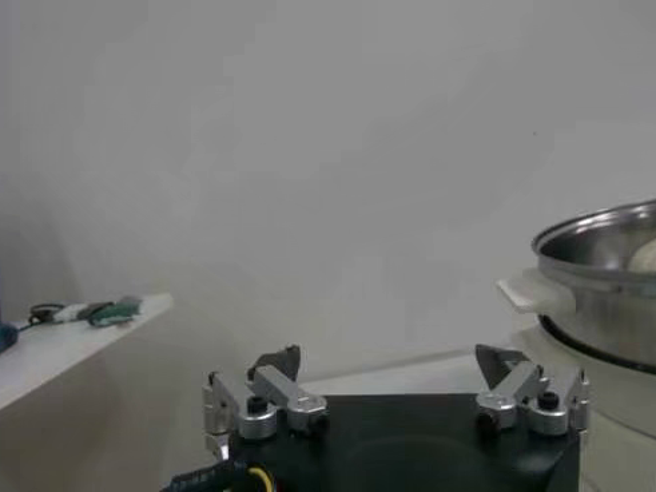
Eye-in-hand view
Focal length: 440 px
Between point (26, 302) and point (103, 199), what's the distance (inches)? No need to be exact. 9 inches
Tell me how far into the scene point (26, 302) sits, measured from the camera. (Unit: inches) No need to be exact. 31 inches
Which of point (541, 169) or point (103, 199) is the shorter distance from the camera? point (541, 169)
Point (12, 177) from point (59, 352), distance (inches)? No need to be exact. 17 inches
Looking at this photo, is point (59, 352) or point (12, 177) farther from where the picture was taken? point (12, 177)
